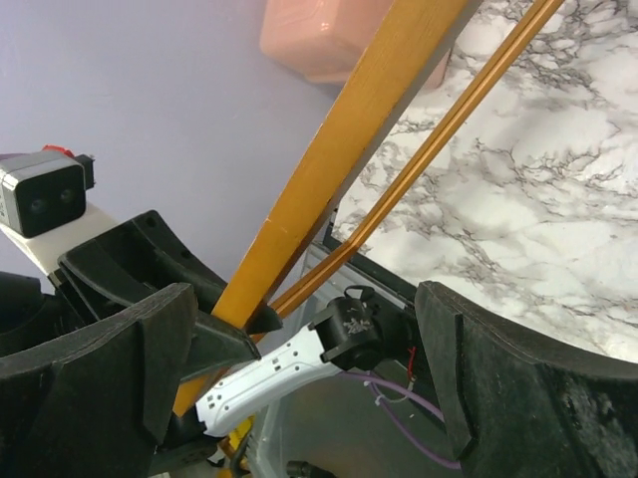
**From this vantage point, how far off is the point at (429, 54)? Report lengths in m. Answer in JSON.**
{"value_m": 0.133}

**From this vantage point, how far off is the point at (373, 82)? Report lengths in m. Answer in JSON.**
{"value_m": 0.140}

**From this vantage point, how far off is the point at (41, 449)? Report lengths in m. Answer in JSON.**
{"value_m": 0.068}

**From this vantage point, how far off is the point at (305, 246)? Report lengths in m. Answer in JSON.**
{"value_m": 0.202}

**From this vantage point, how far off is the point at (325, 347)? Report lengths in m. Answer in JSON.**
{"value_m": 0.491}

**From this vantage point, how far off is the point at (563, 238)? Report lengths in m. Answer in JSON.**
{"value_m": 0.414}

